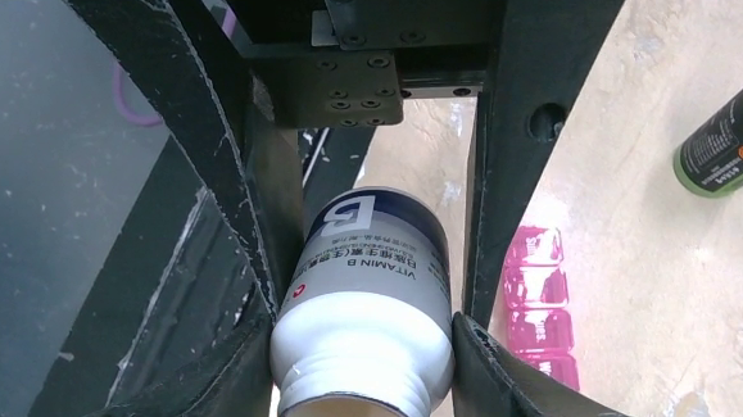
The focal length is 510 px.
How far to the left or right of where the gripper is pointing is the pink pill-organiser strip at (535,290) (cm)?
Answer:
Right: 11.1cm
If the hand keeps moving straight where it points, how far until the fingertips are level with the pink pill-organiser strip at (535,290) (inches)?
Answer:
Approx. 4.6in
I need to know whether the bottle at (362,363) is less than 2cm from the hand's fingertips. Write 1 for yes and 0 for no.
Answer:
0
